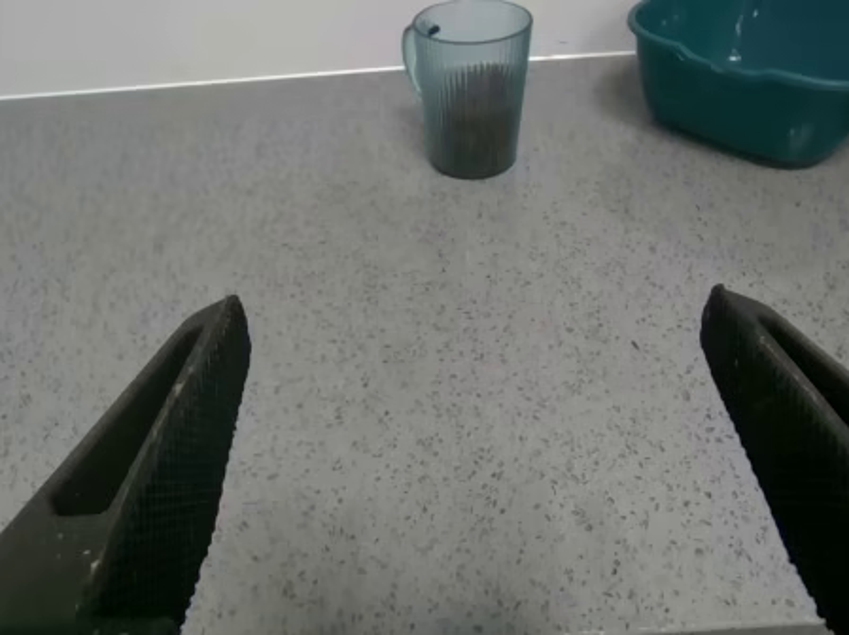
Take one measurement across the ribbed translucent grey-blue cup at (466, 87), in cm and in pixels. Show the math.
Real size ≈ 8.0 cm
Edge pixels: (413, 81), (521, 94)
Size in the image = √((521 - 413)² + (94 - 81)²) = 109 px
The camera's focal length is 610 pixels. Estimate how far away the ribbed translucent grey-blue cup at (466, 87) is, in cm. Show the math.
Depth = focal length × real size / size in the image = 610 × 8.0 / 109 = 44.8 cm
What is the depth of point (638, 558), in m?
0.266
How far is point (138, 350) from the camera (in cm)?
37.3
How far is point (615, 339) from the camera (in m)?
0.356
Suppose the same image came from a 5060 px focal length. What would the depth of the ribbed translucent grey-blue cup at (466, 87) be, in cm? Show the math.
Depth = focal length × real size / size in the image = 5060 × 8.0 / 109 = 371.4 cm
